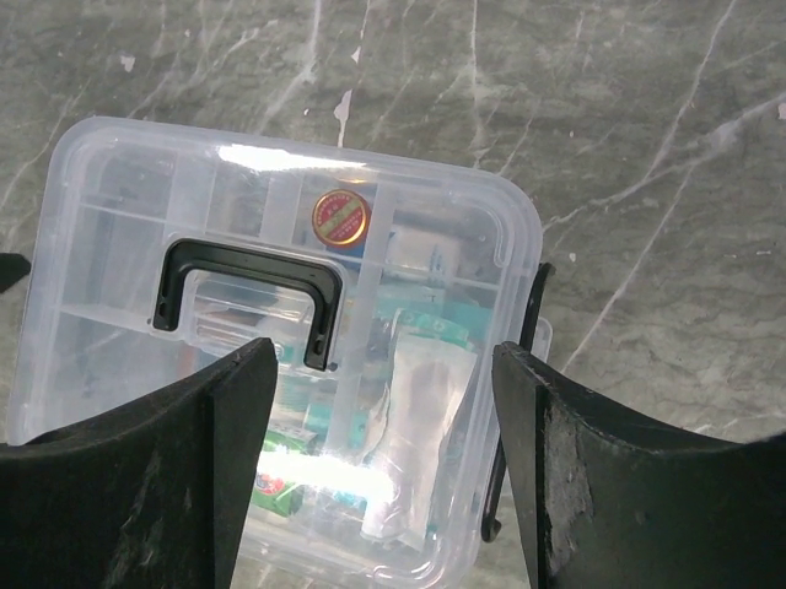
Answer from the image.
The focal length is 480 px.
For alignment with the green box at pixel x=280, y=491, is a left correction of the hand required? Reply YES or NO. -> YES
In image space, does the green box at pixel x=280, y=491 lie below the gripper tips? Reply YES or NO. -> YES
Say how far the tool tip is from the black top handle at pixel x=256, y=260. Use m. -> 0.076 m
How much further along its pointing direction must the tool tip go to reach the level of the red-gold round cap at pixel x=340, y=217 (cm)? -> 5.8 cm
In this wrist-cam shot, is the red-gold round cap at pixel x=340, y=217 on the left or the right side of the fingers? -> left
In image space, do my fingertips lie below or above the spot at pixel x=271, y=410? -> above
